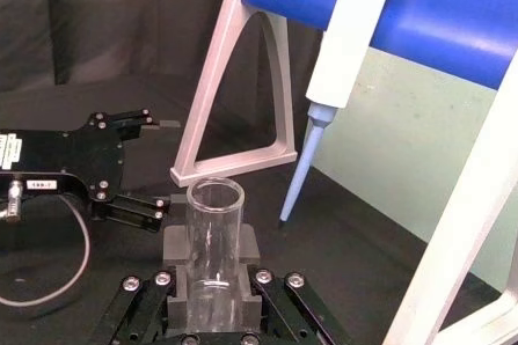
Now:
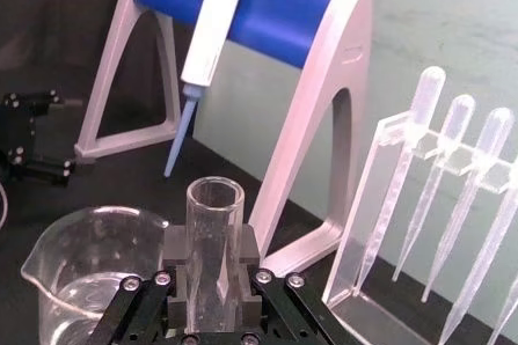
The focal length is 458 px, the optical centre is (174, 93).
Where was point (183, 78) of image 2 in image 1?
[309, 95]
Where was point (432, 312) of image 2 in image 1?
out of view
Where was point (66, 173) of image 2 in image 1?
[159, 214]
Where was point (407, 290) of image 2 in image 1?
out of view
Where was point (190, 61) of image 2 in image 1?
[317, 74]
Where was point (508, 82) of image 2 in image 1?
out of view
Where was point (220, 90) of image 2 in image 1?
hidden
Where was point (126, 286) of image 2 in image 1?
on the gripper
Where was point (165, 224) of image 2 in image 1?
hidden
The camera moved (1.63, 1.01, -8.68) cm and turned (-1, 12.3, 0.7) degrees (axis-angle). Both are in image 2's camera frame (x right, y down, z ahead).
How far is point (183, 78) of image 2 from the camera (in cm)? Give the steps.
Same point in image 1: (309, 95)
Lens distortion: small
Without the rotation = (309, 95) rotated by (1, -12.3, -0.7) degrees = (207, 86)
Disparity in x = 207 − 183 = 24 px
Pixels from centre = 207 − 174 = 33 px
Depth = (focal length × move right − pixels from centre × move ahead) / disparity = (458 × 1.63 − 33 × (-8.68)) / 24 = (746.54 − (-286.44)) / 24 = 1032.98 / 24 = 43.0 cm
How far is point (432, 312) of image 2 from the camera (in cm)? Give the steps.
Same point in image 1: out of view, so can't triangulate
Depth ≈ 41.3 cm
